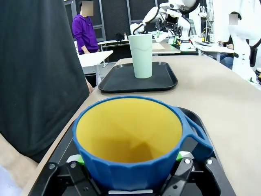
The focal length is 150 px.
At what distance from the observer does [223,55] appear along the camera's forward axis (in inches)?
80.64

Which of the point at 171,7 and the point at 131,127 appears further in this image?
the point at 171,7

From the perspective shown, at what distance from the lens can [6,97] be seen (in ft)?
0.769

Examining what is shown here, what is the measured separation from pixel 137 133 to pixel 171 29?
754 millimetres

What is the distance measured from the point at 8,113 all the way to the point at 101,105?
0.885ft

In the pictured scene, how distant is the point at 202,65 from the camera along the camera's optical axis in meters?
0.664

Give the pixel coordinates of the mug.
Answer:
(130, 143)

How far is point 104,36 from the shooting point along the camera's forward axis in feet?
14.784

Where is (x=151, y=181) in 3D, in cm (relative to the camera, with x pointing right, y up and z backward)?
(1.3, -4.8, -7.8)

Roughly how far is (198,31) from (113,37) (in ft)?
8.999

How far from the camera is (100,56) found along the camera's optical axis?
1155 mm

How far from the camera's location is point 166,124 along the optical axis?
112 mm

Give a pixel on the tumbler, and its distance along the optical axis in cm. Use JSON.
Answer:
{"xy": [140, 55], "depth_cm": 49.8}

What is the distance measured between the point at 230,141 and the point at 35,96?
0.409 m

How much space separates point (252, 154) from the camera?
0.172m

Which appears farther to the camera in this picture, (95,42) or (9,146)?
(95,42)

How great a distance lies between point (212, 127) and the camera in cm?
25.5

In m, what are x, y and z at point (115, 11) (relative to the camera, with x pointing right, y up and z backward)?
(-0.458, 2.786, -4.073)
